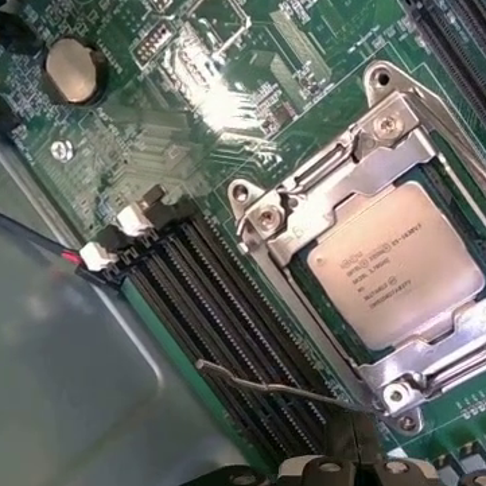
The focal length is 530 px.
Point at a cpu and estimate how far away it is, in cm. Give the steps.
Position in the image: (384, 269)
Opposite edges: (334, 306), (449, 221)
Apparent size = √((449 − 334)² + (306 − 221)²) = 143 px
Physical size ≈ 4.3 cm
Distance = focal length × physical size / apparent size = 530 × 4.3 / 143 = 15.9 cm
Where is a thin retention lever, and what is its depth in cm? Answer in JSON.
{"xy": [269, 387], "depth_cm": 18.8}
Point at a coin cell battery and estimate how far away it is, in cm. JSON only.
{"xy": [74, 67], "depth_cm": 17.3}
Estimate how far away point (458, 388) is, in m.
0.171
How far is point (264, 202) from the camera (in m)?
0.167
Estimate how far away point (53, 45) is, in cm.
17.8
